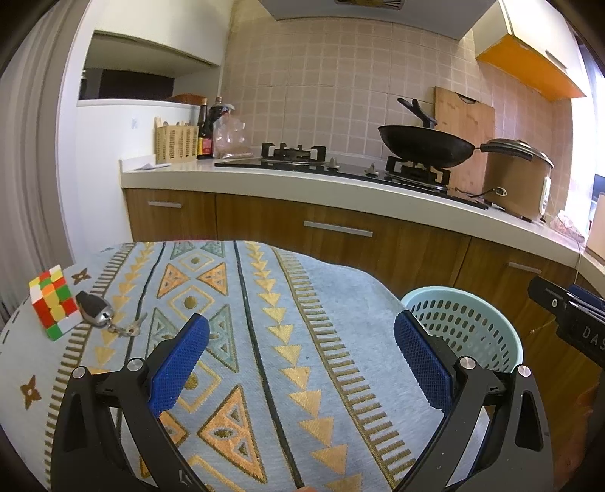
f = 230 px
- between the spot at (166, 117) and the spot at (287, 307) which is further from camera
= spot at (166, 117)
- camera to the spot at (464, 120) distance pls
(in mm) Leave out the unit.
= 699
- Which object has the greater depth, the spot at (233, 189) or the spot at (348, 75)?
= spot at (348, 75)
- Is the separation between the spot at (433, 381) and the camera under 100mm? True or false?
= True.
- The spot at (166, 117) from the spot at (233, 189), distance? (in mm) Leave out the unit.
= 554
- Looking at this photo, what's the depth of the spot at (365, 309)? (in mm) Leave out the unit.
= 275
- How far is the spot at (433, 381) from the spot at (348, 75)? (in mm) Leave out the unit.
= 1087
